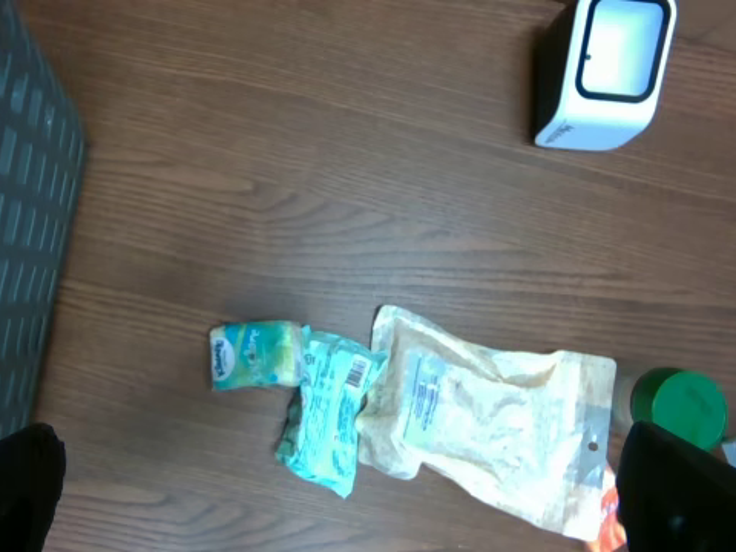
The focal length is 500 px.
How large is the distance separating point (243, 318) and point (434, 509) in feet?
0.810

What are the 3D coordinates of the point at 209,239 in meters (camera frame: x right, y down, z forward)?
(-0.142, -0.032, 0.435)

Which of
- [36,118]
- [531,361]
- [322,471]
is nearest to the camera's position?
[36,118]

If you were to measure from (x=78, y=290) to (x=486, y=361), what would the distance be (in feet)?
1.197

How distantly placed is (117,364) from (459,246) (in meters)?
0.326

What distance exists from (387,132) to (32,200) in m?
0.300

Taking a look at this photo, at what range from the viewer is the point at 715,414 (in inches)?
16.44

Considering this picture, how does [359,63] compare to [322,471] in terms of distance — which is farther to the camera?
[359,63]

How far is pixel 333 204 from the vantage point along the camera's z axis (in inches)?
18.02

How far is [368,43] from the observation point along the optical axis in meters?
0.474

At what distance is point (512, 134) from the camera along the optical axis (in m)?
0.495

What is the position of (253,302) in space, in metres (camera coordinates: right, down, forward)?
(-0.102, 0.024, 0.439)

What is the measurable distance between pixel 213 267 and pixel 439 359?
0.215 m

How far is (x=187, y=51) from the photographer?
0.441m

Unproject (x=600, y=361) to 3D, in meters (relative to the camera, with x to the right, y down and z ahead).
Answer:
(0.213, 0.078, 0.475)

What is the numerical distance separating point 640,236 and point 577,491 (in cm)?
25.1

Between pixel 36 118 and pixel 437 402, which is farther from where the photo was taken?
pixel 437 402

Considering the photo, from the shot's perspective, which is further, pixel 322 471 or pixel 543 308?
pixel 543 308

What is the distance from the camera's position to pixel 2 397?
0.327m

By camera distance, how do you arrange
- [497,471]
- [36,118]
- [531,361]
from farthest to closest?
[531,361] → [497,471] → [36,118]

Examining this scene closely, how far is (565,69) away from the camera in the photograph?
438mm

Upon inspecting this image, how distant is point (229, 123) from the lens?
444 mm

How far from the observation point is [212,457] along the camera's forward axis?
0.425m
